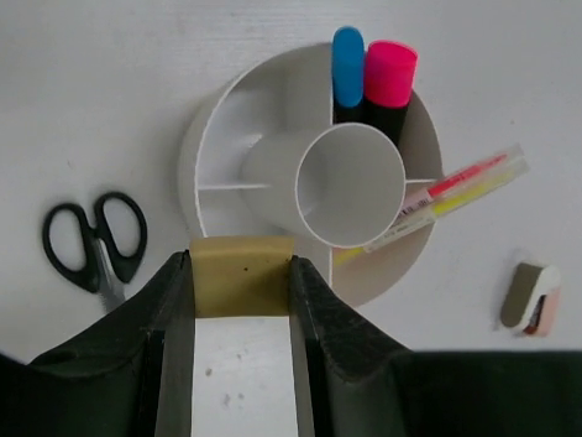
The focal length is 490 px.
> What's the camera depth reading for the scissors?
31.2 cm
> How long would the blue cap be if I held it up to a ruler?
4.0 cm
> ok so the white organiser and the blue cap, which one is further away from the camera in this shot
the white organiser
> teleop here, will the scissors fit between the pads at 3 cm open? Write 1 for yes and 0 for no.
0
